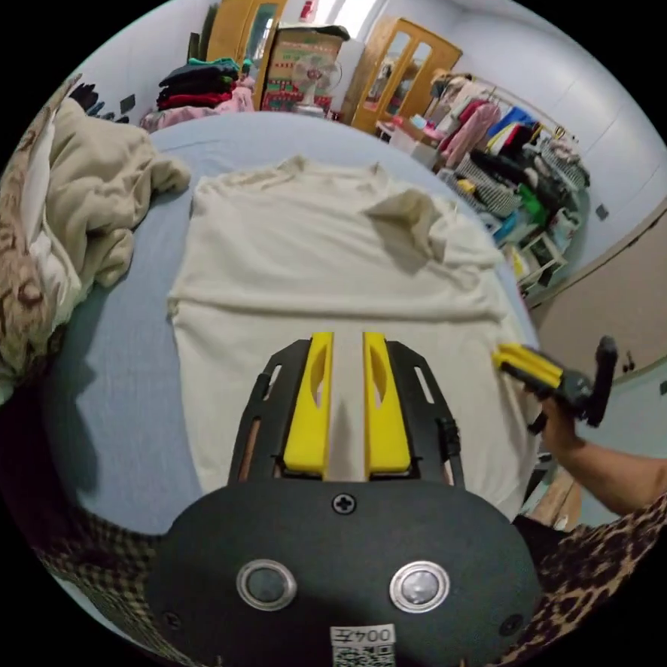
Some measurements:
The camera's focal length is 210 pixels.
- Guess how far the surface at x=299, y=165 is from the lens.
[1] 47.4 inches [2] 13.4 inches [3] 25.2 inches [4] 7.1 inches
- [2]
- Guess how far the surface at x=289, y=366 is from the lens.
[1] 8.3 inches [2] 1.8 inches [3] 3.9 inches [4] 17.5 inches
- [3]
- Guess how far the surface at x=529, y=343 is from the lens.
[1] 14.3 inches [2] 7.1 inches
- [1]
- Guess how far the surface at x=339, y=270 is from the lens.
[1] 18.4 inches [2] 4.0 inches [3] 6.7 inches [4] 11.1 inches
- [4]
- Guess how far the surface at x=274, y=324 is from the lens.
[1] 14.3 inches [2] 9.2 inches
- [2]
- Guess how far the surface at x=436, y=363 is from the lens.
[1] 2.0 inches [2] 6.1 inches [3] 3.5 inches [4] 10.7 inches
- [4]
